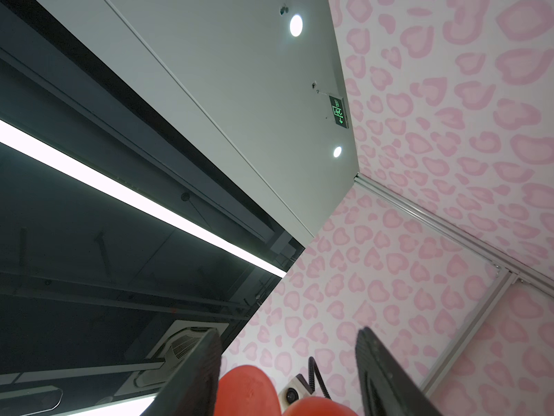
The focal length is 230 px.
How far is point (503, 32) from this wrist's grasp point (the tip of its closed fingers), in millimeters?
479

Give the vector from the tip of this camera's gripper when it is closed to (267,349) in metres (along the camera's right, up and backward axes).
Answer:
(-0.038, -0.453, -0.788)

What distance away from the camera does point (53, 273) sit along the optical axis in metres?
1.999

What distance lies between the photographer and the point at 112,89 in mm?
1621

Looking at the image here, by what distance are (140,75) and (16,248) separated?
5.748ft

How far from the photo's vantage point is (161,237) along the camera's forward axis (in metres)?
2.673

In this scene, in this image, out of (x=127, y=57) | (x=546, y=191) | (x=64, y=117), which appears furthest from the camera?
(x=64, y=117)

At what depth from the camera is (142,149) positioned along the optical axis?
74.43 inches

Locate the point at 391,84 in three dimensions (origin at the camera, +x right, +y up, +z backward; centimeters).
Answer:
(26.5, 26.7, -52.8)

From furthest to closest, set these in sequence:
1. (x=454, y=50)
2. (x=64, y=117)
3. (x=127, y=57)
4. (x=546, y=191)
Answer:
1. (x=64, y=117)
2. (x=127, y=57)
3. (x=546, y=191)
4. (x=454, y=50)

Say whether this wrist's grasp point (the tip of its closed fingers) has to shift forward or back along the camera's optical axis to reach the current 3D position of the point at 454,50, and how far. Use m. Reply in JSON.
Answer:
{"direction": "forward", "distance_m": 0.286}

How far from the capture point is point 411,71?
46.8 cm

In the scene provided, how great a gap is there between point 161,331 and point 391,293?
256.2 cm

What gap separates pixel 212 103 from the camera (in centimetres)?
158.4

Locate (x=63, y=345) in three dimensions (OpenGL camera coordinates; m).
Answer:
(-1.974, -1.192, -2.226)

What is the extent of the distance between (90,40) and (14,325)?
2.163m

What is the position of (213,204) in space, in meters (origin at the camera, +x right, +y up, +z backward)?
(-0.692, 0.030, -2.603)

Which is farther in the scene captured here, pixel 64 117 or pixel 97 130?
pixel 97 130

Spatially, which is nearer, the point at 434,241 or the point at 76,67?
the point at 434,241

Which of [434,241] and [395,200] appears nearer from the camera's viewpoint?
[434,241]

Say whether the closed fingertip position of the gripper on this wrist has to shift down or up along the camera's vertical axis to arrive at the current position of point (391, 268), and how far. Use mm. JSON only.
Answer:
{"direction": "down", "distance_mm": 150}

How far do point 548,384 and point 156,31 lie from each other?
6.334 ft

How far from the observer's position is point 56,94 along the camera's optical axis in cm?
145.4

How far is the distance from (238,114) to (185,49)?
0.499 metres

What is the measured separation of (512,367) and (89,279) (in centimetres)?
271.3

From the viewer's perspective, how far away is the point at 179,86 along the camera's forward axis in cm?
141.4

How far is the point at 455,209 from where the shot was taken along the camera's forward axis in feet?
2.223
